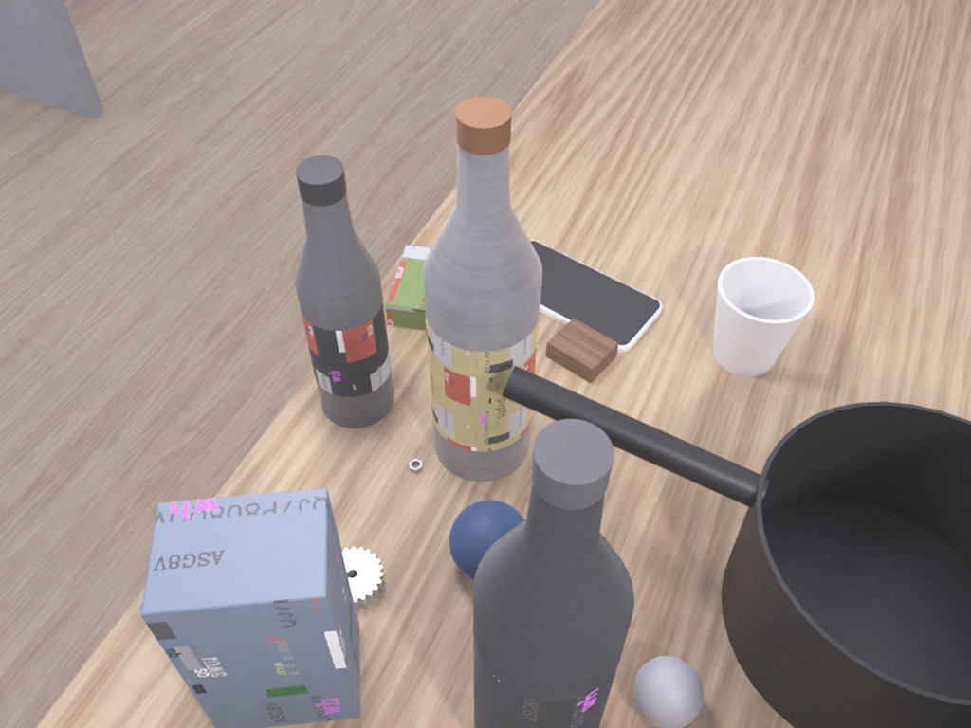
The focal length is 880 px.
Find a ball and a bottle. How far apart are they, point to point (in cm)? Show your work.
Ball: pixel (668, 692), depth ~ 52.9 cm
Bottle: pixel (481, 305), depth ~ 53.2 cm
Offset in the image plane ~ 25.8 cm
Depth offset = 53.2 - 52.9 = 0.3 cm
Total distance = sqrt(offset in the image plane**2 + depth offset**2) = sqrt(25.8**2 + 0.3**2) = 25.8 cm
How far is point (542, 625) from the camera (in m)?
0.380
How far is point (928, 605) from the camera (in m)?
0.607
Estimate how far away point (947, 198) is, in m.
0.903
